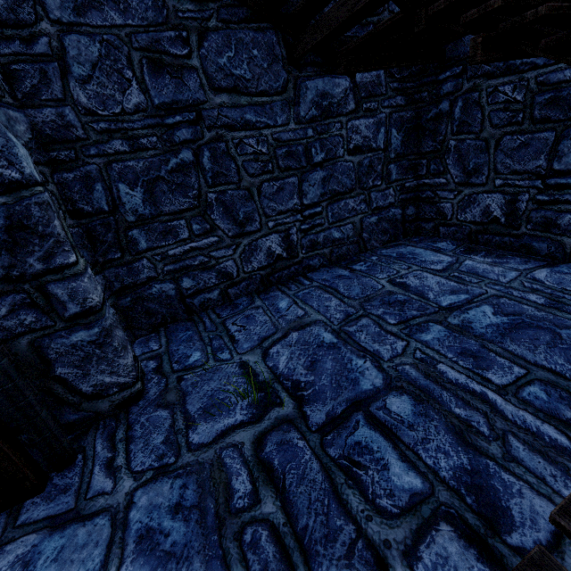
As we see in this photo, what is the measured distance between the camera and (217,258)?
4.61 metres

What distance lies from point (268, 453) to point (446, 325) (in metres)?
2.44

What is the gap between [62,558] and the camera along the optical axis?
75.0 inches

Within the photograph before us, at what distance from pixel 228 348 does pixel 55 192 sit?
108 inches

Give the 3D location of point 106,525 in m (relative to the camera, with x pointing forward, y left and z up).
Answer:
(2.04, 1.28, -1.71)

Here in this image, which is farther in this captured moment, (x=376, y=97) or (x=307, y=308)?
(x=376, y=97)

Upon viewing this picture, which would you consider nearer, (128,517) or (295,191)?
(128,517)

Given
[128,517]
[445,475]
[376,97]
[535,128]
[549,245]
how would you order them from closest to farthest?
[445,475] → [128,517] → [535,128] → [549,245] → [376,97]

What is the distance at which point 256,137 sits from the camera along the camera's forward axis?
429 centimetres

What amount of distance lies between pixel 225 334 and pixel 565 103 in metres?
5.29

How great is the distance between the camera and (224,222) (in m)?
4.48

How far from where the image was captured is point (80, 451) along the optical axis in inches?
105

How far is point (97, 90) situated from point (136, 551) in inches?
177

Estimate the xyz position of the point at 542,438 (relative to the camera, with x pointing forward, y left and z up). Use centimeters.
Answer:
(203, -182, -109)

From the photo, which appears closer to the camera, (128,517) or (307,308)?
(128,517)

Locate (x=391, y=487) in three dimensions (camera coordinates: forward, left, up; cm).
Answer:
(192, -71, -136)

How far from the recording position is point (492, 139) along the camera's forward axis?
4418mm

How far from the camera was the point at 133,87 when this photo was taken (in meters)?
3.50

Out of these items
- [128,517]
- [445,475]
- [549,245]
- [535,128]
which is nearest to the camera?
[445,475]

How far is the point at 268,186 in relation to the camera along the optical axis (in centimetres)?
459

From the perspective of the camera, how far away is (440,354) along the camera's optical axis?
115 inches

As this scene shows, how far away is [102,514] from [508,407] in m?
3.23

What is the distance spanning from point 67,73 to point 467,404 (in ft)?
17.3
